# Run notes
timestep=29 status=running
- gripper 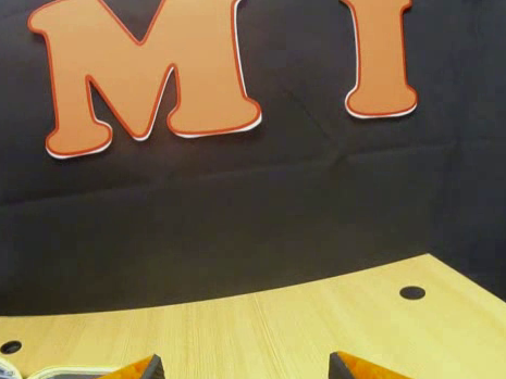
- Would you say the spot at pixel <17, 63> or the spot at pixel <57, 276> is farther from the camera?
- the spot at pixel <57, 276>
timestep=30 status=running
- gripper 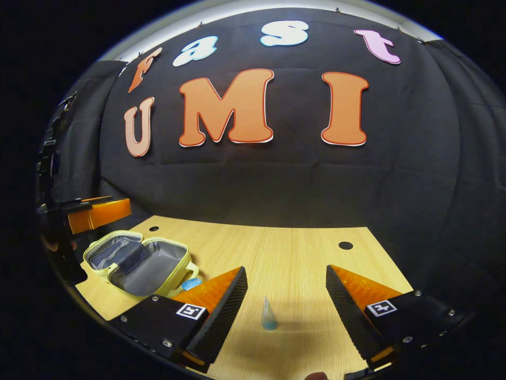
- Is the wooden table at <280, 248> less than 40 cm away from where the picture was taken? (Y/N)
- N
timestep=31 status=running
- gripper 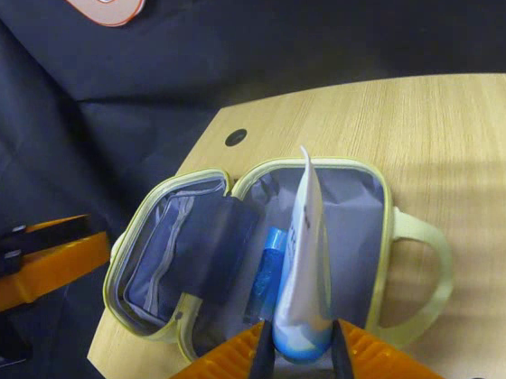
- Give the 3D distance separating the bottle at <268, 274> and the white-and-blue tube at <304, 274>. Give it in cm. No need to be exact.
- approx. 23 cm
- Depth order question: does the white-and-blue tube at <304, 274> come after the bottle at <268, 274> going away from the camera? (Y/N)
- N
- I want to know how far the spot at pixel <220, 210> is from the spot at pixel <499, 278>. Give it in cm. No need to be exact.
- approx. 35 cm
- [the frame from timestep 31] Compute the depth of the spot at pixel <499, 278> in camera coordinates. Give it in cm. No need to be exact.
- approx. 21 cm
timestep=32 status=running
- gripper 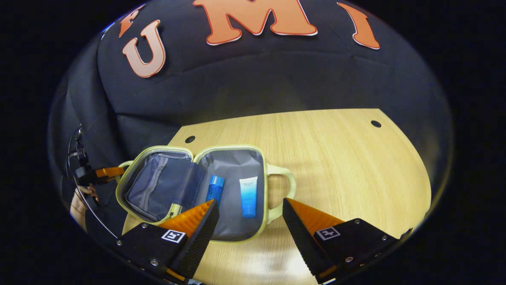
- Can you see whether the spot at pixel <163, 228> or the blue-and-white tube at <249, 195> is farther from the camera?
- the blue-and-white tube at <249, 195>
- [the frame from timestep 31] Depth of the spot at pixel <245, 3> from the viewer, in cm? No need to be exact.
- approx. 39 cm
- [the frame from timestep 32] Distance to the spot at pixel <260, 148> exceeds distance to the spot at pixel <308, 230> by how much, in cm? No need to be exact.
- approx. 39 cm
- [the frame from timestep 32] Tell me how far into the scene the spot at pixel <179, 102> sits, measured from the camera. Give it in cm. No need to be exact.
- approx. 55 cm
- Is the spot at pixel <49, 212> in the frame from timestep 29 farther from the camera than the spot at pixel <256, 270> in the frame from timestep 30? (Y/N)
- Y
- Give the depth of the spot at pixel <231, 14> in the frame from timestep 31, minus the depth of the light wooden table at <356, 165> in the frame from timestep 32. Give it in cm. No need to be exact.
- 10 cm
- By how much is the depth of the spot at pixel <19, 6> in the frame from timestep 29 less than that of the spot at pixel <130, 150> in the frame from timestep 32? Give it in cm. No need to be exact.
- 20 cm
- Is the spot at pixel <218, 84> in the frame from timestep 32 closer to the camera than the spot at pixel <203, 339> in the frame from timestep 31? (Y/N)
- N
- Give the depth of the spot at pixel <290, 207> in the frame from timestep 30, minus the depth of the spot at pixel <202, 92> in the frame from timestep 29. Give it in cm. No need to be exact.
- 9 cm
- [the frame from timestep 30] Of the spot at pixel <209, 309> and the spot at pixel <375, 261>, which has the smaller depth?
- the spot at pixel <209, 309>
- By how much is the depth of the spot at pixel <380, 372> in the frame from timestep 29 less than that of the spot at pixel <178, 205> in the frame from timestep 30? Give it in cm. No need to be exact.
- 65 cm
